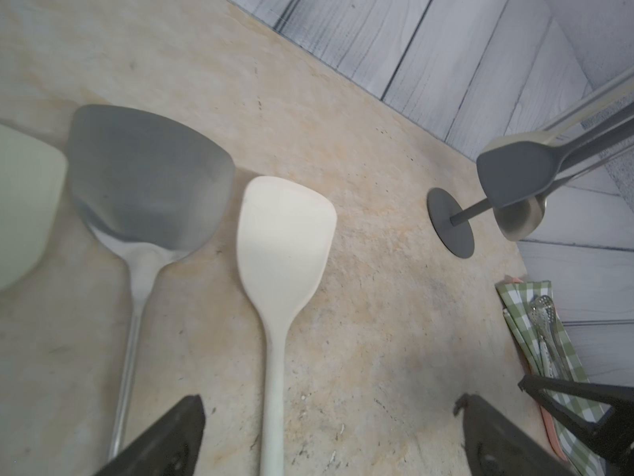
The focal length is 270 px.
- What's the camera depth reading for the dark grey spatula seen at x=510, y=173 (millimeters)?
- around 373 mm
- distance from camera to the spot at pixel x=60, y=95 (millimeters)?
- around 207 mm
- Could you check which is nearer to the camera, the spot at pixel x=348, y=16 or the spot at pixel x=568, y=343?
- the spot at pixel x=348, y=16
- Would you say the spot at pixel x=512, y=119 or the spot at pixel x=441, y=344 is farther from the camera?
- the spot at pixel x=512, y=119
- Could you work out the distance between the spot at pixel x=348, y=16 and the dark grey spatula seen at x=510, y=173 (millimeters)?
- around 326 mm
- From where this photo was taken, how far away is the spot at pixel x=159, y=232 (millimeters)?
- around 200 mm
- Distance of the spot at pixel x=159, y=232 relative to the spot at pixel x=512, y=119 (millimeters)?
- around 771 mm
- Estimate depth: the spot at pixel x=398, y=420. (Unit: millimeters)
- around 262 mm
